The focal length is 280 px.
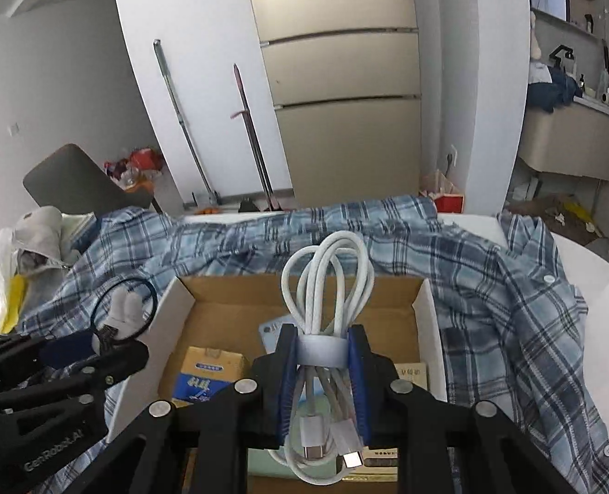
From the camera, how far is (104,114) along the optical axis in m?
2.24

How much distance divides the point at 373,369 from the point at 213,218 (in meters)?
0.38

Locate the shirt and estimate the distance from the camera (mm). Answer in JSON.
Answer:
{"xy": [504, 298], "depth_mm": 201}

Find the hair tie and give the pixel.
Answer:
(123, 309)

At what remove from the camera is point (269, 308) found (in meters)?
0.27

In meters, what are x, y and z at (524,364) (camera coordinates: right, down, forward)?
(0.170, 0.090, 0.156)

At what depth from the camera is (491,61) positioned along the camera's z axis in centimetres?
72.0

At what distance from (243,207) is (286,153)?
30.69 inches

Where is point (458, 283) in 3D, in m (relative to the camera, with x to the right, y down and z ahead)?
(0.148, 0.034, 0.244)

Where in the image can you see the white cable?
(326, 284)

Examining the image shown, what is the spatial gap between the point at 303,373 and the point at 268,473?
0.12 m

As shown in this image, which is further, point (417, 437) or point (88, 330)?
point (88, 330)

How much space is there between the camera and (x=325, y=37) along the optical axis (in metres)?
0.73

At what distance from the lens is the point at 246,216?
40.7 cm

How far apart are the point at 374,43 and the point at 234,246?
2.721 ft

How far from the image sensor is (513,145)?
931 mm

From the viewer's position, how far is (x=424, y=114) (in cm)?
134.7

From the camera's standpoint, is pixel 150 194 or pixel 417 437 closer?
pixel 417 437

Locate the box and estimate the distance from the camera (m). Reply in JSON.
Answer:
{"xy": [430, 321], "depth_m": 0.193}

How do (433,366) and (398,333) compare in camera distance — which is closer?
(433,366)

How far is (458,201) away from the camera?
1.17m
